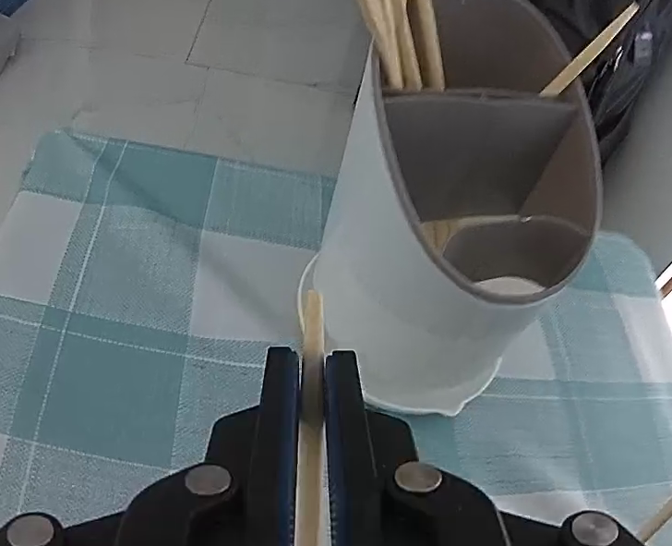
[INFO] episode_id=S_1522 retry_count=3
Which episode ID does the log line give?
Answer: S_1522
I'm trying to tell which is farther from the camera, the checked worktop at <123, 321> or the utensil holder at <455, 246>.
Answer: the checked worktop
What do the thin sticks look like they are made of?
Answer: They look like they are made of light wood or bamboo.
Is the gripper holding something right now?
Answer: Yes, it is.
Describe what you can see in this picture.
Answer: A black gripper holds a thin wooden stick upright over a teal and white checked cloth. Behind it stands a white and grey holder split into compartments, with more wooden sticks in it. A pale tiled floor is visible in the background.
